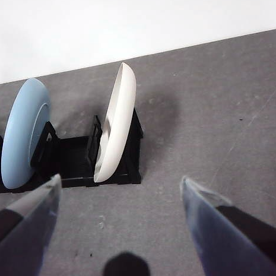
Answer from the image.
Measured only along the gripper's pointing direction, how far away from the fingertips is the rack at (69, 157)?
I'd say 37.8 cm.
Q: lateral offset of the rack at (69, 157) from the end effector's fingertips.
From here, 10.7 cm to the left.
